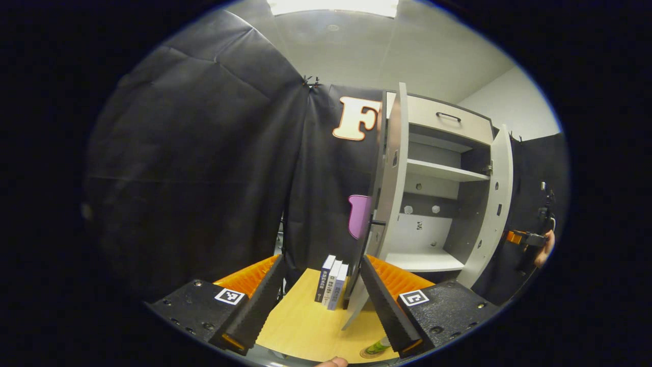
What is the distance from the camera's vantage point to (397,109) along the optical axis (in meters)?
0.305

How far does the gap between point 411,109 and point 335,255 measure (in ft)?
2.976

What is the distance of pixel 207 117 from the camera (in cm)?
31.5

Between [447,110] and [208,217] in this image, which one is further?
[447,110]

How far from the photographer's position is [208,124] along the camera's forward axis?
1.069 feet

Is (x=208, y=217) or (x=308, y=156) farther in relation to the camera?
(x=308, y=156)

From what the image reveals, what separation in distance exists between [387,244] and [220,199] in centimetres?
46.3

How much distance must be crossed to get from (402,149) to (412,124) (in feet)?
1.103

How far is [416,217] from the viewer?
27.68 inches

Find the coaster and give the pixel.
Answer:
(368, 352)

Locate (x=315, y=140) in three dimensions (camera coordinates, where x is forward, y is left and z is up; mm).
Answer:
(867, 58, 285)

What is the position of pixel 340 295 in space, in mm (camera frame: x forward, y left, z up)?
(510, -58, -496)

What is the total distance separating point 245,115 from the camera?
17.72 inches

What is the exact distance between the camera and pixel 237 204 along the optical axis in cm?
48.0

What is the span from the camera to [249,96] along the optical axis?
17.19 inches

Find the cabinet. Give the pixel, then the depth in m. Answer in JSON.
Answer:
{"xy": [438, 184], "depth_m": 0.683}

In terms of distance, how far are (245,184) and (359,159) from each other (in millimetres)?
572

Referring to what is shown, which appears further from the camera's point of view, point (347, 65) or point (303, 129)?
point (347, 65)

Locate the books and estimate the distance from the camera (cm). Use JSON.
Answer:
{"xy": [330, 286], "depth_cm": 53.4}

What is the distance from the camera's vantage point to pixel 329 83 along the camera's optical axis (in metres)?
0.886
